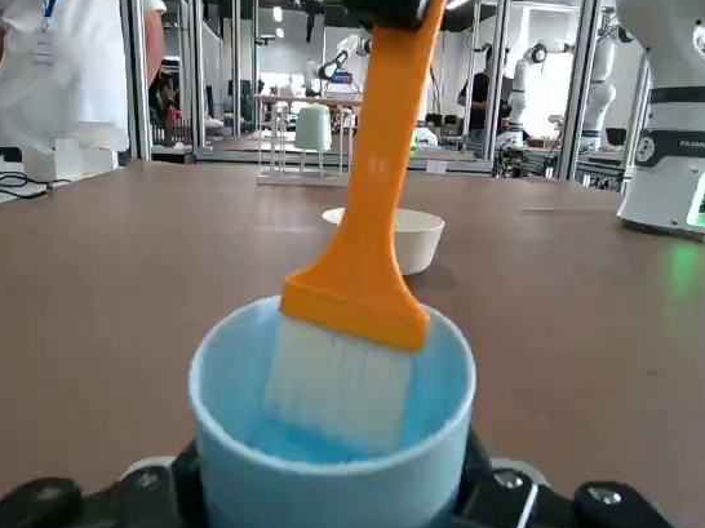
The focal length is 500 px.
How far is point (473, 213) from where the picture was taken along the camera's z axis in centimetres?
81.8

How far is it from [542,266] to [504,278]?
0.074m

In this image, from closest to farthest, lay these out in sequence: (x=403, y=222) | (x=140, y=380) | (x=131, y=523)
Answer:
1. (x=131, y=523)
2. (x=140, y=380)
3. (x=403, y=222)

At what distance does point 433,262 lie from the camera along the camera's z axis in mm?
518

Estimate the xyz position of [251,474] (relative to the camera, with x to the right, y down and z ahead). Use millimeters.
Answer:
(-19, 39, 93)

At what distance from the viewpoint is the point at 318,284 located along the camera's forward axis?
0.123 metres

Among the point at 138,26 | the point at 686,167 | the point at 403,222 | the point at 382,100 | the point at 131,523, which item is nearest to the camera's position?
the point at 131,523

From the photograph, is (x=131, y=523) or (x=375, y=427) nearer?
(x=131, y=523)

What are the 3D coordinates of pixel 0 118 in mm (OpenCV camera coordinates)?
(-799, -332, 1155)

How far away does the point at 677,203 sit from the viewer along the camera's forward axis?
2.302 feet

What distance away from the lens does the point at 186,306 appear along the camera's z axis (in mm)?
371

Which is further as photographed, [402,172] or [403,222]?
[403,222]

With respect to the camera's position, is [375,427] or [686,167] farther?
[686,167]

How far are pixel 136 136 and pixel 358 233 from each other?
1.354 meters

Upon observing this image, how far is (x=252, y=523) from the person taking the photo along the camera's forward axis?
98 millimetres

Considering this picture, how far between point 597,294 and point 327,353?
0.384m

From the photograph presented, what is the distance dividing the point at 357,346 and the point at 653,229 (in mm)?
779

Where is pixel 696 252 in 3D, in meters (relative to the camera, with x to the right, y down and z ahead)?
(0.440, -0.015, 0.620)

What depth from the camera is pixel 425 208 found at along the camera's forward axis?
2.747 ft

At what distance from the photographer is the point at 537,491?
3.84 inches

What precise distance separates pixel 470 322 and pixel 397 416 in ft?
0.829

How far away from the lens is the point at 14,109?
3.754ft

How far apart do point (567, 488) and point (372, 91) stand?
0.175m
